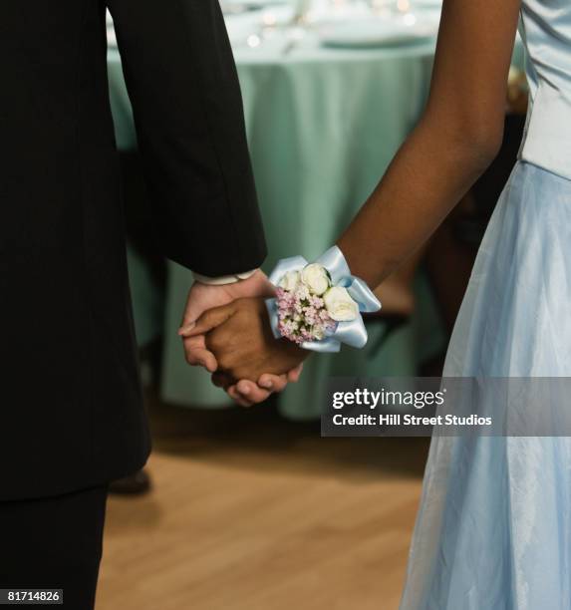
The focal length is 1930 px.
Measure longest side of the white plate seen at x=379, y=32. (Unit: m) 0.24
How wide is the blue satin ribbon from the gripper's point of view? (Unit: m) 0.12
